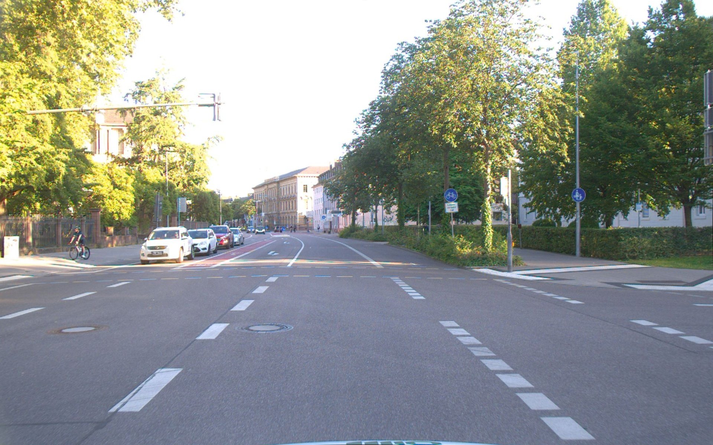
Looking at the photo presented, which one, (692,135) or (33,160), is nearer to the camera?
(692,135)

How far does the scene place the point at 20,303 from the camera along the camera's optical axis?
13222mm

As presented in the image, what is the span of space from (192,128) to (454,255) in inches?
2292

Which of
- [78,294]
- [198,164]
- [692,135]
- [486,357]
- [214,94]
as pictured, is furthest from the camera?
[198,164]

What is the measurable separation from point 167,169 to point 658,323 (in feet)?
227

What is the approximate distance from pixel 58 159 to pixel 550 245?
90.5 ft

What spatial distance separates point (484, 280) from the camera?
17489mm

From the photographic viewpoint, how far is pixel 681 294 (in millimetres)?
13749

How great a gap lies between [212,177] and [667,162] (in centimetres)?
6021

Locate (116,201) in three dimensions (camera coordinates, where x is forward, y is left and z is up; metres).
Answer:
(44.26, 18.13, 1.23)

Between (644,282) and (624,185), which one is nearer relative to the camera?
(644,282)

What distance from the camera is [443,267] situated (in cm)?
2269

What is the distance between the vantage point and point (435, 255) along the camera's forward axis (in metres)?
28.9

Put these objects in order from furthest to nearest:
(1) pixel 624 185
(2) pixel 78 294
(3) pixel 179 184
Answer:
1. (3) pixel 179 184
2. (1) pixel 624 185
3. (2) pixel 78 294

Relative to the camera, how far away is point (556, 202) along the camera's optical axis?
115 feet

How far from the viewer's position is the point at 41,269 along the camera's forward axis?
25520mm

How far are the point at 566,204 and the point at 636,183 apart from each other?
6.39 m

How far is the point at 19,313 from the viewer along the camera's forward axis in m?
11.4

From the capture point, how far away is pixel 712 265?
2024cm

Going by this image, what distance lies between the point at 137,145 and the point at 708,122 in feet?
232

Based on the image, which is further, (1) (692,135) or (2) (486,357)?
(1) (692,135)

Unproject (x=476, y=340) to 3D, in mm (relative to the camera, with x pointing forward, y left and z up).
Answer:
(7970, -1514, -1545)

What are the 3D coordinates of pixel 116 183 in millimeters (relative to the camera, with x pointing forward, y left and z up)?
(45650, 18707, 2615)
